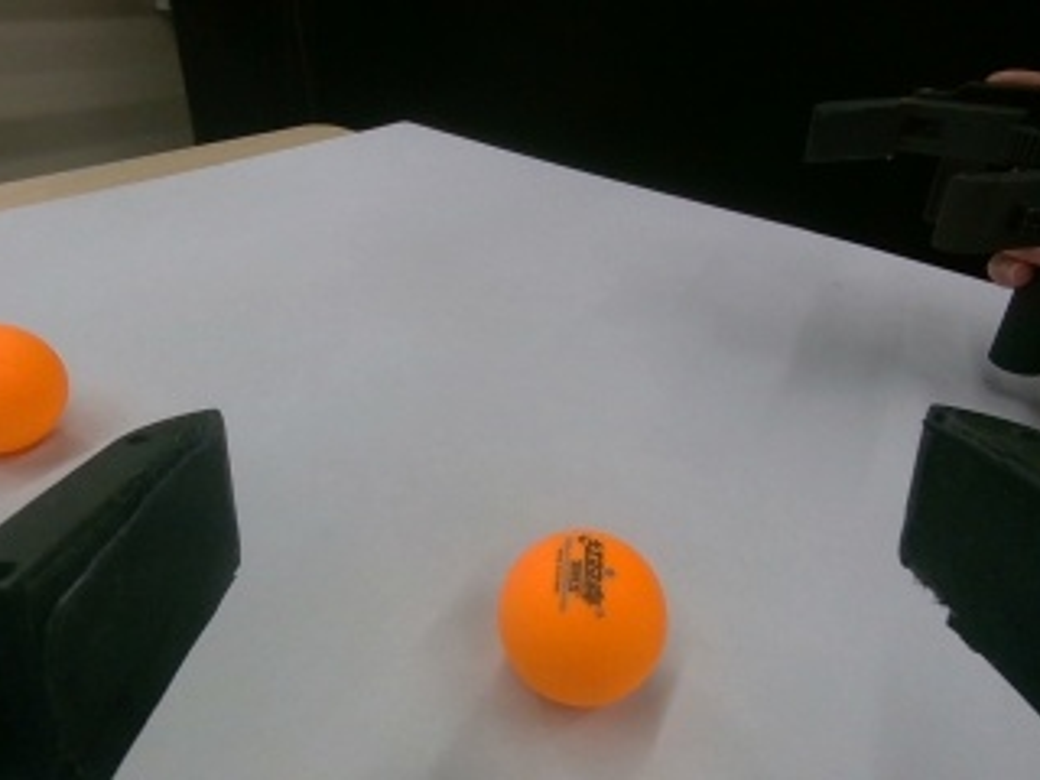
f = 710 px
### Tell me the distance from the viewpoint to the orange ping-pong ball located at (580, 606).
15.2 cm

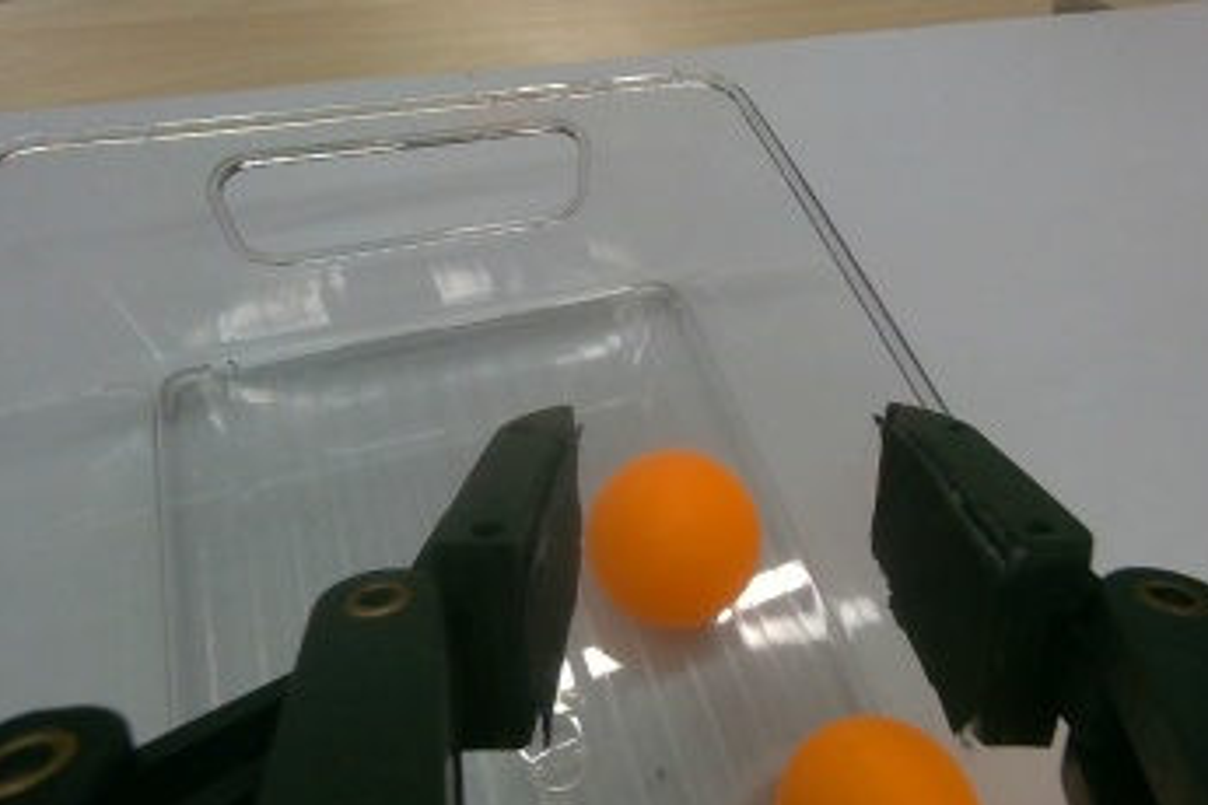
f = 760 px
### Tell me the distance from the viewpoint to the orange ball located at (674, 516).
16.5 cm

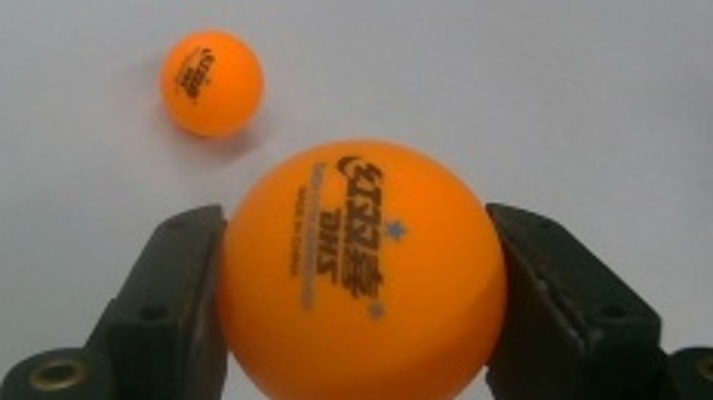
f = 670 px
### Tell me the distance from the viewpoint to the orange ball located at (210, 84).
24.1 cm

